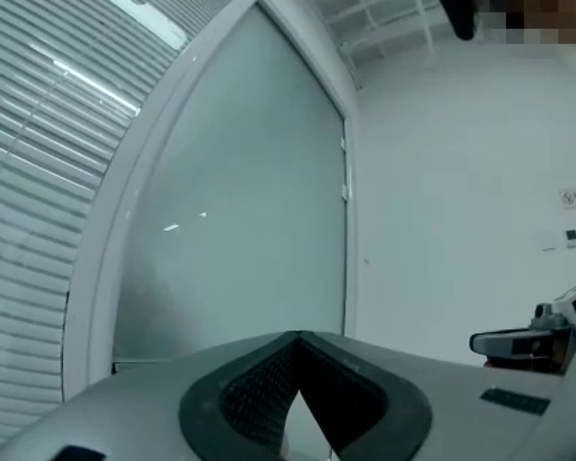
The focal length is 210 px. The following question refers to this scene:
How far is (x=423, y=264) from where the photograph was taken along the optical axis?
1.069 m

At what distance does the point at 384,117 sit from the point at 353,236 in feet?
3.909

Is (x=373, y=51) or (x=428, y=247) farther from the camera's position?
(x=373, y=51)

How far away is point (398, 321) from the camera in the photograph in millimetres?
1037

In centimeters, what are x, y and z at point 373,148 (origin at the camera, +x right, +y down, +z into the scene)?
(68.0, -65.1, 151.9)

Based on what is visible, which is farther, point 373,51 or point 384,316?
point 373,51

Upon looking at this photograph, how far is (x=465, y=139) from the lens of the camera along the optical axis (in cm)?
111.4

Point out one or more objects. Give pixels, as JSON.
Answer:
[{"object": "door", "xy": [235, 201]}]

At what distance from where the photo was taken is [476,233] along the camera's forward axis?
0.940 metres

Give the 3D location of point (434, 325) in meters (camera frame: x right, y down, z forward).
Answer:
(0.789, 0.514, 0.924)

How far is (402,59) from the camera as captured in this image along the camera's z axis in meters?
1.655

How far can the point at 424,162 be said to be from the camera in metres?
1.251

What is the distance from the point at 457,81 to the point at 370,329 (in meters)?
2.101

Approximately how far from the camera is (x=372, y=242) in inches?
50.60

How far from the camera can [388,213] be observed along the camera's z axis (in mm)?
1288

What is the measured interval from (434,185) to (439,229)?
0.994 feet

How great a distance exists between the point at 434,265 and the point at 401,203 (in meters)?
0.449
